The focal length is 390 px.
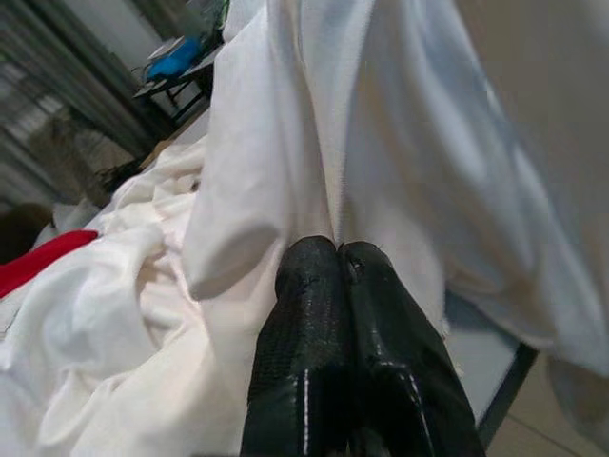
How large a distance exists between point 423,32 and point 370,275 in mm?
77

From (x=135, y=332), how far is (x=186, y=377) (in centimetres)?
3.2

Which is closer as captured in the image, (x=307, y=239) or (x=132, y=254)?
(x=307, y=239)

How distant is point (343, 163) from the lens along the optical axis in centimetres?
10.7

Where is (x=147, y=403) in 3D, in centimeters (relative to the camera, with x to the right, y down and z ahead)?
(-6.6, 7.0, 15.9)

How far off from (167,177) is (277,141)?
36.7 cm

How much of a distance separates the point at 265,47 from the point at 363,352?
0.095 m

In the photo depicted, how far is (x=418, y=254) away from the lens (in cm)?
14.1

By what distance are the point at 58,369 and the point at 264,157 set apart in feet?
0.502

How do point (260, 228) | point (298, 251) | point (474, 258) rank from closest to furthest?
point (298, 251) < point (260, 228) < point (474, 258)

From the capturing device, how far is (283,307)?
69 millimetres

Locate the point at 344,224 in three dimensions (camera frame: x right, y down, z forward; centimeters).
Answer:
(1.1, -0.3, 11.4)

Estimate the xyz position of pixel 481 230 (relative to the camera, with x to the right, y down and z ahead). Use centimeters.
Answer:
(6.4, -0.1, 14.2)

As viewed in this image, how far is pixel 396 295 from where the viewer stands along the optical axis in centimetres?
7.0

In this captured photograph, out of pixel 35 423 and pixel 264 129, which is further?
pixel 35 423

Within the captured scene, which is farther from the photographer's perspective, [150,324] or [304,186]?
[150,324]

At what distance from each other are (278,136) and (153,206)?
1.010 ft

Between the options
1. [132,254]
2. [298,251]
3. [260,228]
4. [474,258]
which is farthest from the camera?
[132,254]

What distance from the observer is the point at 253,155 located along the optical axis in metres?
0.117

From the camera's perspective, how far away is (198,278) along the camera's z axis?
0.418ft

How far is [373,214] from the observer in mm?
122

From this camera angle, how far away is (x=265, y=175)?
11.4 cm

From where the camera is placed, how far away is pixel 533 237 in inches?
5.51
